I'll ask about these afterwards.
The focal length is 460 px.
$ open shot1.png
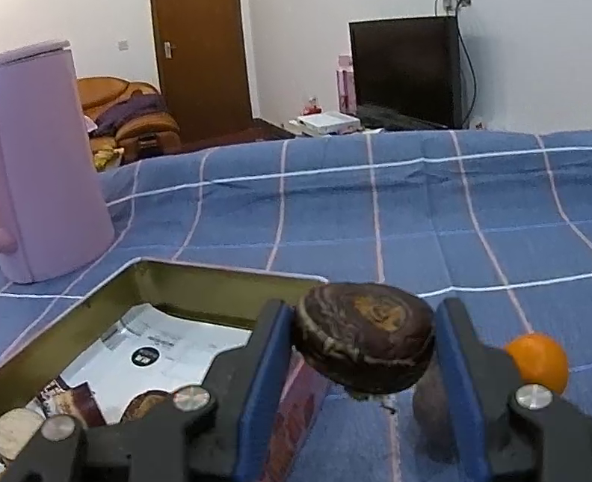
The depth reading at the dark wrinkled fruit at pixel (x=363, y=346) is 109 millimeters.
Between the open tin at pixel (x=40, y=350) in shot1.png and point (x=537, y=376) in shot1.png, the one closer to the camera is point (x=537, y=376) in shot1.png.
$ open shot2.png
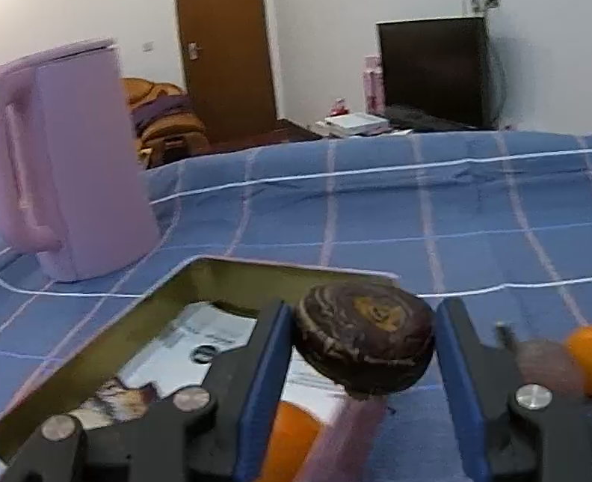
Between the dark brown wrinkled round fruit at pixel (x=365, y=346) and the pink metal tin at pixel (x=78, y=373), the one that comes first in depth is the dark brown wrinkled round fruit.
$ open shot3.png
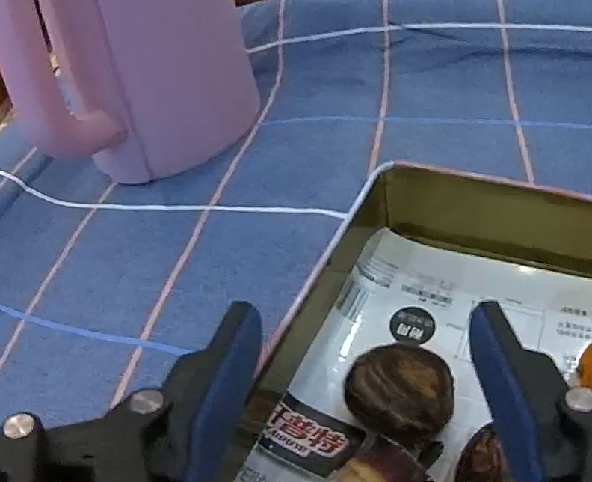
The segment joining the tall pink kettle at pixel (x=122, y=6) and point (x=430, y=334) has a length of 231 millimeters.
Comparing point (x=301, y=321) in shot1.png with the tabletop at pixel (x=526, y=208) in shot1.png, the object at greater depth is the tabletop at pixel (x=526, y=208) in shot1.png.
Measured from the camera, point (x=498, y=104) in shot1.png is 1527 millimeters away.
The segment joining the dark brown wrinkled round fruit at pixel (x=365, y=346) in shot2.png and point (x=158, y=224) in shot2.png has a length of 427 millimeters.
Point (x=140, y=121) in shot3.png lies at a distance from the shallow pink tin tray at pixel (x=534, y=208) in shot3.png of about 226 millimeters.
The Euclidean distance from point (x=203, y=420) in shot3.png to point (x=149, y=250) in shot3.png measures 178 millimeters.
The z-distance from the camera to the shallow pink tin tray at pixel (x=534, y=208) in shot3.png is 169 millimeters.
